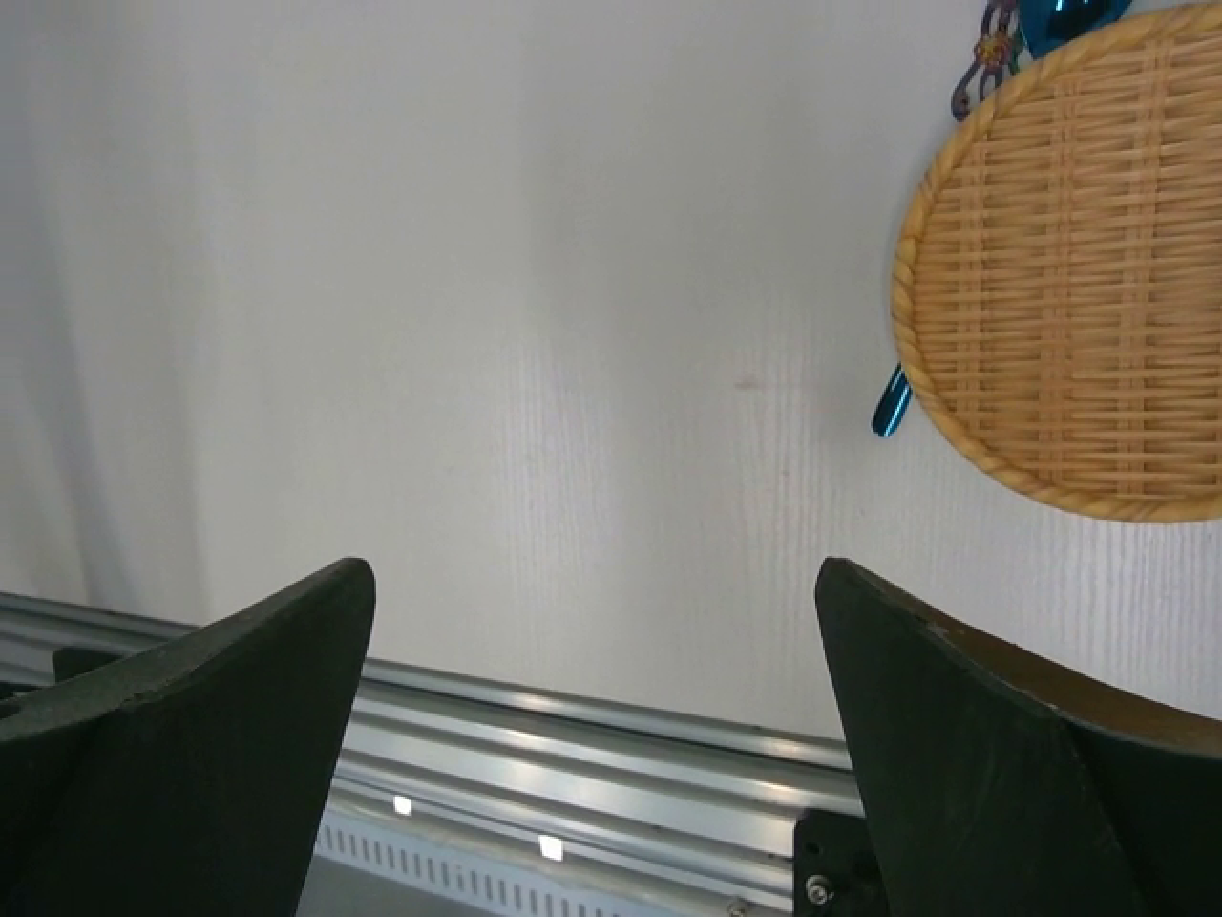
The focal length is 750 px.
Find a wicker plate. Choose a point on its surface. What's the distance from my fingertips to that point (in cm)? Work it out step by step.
Where the fingertips would meet: at (592, 566), depth ≈ 14.9 cm
Wicker plate: at (1058, 285), depth ≈ 28.5 cm
Ahead = object depth - fingertip depth = 28.5 - 14.9 = 13.6 cm
Right of the fingertips ≈ 17.6 cm
Down from the fingertips ≈ -8.9 cm
Straight-line distance = √(ahead² + right² + down²) = √(13.6² + 17.6² + (-8.9)²) = 24.0 cm
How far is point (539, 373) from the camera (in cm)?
39.5
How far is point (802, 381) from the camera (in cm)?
34.0
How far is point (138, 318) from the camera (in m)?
0.519
